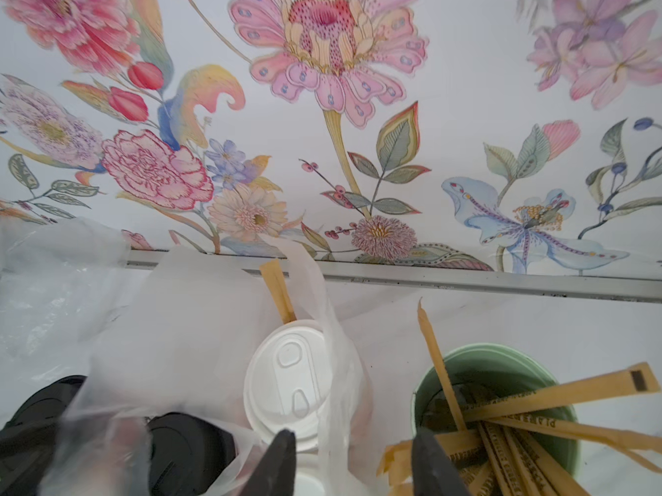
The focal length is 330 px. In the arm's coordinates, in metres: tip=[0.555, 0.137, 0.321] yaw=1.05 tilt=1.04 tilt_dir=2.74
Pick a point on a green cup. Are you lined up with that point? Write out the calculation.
Green cup: pixel (492, 365)
Where the gripper would land, going straight down: (390, 468)
Offset right in the image ≈ 0.077 m
Offset up in the image ≈ 0.067 m
Image right, in the arm's axes = (cos(yaw), sin(yaw)) = (cos(1.05), sin(1.05)) = (0.498, 0.867)
Image up, in the arm's axes = (-sin(yaw), cos(yaw)) = (-0.867, 0.498)
Move = offset right * image right + offset up * image up = 0.077 * (0.498, 0.867) + 0.067 * (-0.867, 0.498) = (-0.020, 0.100) m
Target = tip + move = (0.555, 0.137) + (-0.020, 0.100) = (0.535, 0.237) m
Distance to move = sqrt((-0.020)^2 + 0.100^2) = 0.102 m
Lined up (within 0.02 m)? 0.102 >= 0.02, so no
